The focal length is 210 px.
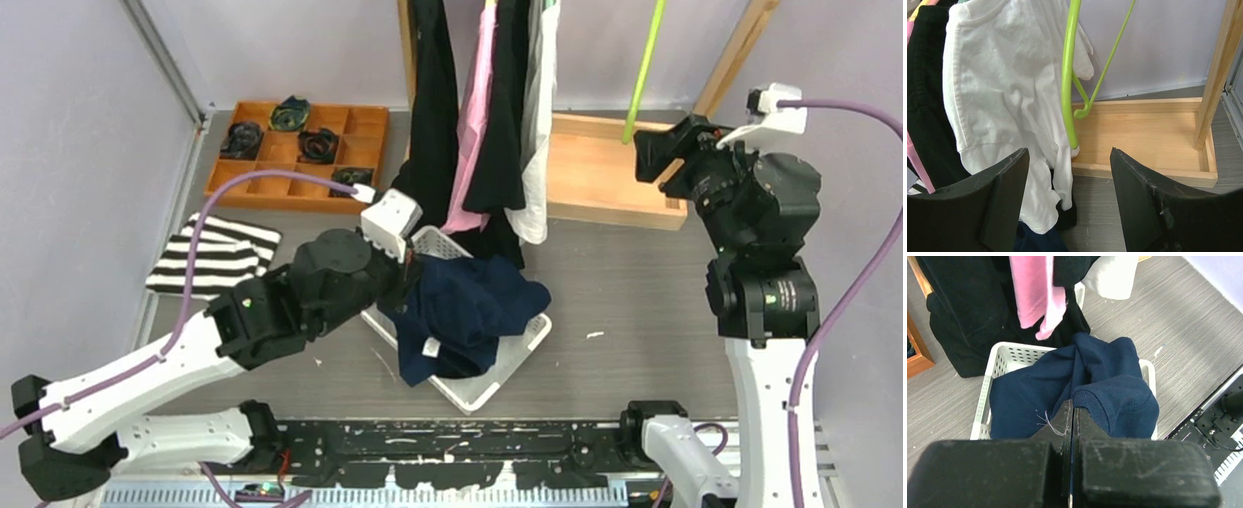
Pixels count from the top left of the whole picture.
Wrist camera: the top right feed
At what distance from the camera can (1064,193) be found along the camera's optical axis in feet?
1.464

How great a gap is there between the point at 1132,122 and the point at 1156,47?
0.761 ft

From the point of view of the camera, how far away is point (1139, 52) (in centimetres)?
61.7

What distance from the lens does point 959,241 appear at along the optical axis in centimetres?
6.4

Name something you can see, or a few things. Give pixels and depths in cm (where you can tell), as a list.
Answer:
- white shirt (1006, 105): 27.8 cm
- green hanger (1068, 78)

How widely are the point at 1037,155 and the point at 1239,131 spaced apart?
0.528 meters

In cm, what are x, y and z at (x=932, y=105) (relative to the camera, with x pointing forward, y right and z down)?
(23.8, -16.4, -2.7)

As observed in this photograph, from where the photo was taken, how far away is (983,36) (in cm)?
24.7

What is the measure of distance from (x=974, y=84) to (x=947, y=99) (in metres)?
0.034

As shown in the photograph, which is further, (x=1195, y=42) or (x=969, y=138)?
(x=1195, y=42)

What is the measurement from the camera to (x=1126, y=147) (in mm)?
601

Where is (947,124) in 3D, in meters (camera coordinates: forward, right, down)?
(0.249, -0.151, -0.005)

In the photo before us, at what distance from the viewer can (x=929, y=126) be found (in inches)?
9.30

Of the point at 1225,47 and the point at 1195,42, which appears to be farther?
the point at 1195,42

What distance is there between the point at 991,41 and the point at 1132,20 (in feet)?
1.391

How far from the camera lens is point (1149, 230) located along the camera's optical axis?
0.252 ft

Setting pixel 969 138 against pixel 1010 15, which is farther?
pixel 1010 15

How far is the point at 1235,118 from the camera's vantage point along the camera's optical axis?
22.22 inches
